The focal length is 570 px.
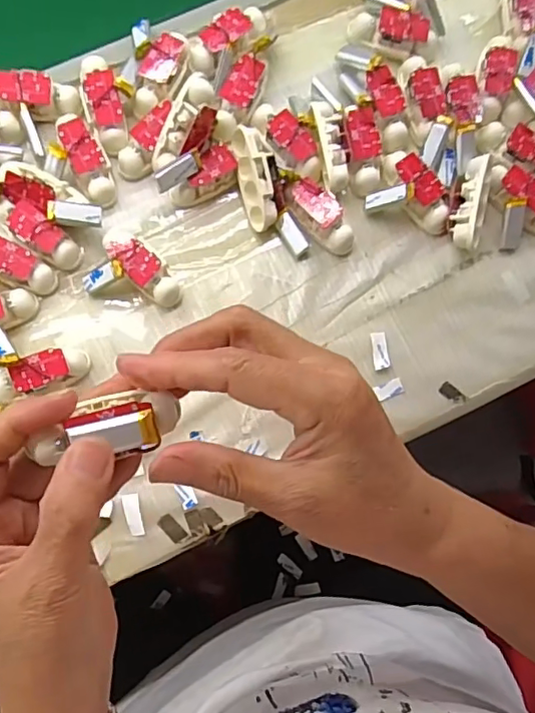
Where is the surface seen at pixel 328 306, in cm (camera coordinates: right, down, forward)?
(4.1, -3.2, 40.2)

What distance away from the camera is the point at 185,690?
0.396 metres

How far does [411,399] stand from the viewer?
15.37 inches

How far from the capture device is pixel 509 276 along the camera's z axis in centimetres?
42.3

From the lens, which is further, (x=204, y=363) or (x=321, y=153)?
(x=321, y=153)

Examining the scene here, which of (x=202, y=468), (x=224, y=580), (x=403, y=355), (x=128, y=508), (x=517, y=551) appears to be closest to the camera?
(x=202, y=468)

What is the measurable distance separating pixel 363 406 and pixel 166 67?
12.01 inches

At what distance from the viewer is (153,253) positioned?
37.9cm

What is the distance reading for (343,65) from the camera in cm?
44.4

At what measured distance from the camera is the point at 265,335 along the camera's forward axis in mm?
235

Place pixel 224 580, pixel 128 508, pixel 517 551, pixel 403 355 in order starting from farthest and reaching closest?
pixel 224 580 > pixel 403 355 > pixel 128 508 > pixel 517 551

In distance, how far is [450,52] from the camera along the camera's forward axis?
1.485 feet

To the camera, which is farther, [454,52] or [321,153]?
[454,52]

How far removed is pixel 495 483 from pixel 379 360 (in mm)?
905

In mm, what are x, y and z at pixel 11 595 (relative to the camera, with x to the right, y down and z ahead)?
(-96, 90, 199)

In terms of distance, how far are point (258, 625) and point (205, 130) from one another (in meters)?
0.364

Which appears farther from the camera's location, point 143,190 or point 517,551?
point 143,190

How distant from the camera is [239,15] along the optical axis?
1.390 feet

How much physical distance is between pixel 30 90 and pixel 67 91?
0.024 metres

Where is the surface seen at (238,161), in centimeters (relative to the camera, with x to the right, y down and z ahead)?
(-2.0, -12.8, 40.1)

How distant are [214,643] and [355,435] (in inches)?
12.11

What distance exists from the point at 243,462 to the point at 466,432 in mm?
1041

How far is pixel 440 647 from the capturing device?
40.0 centimetres
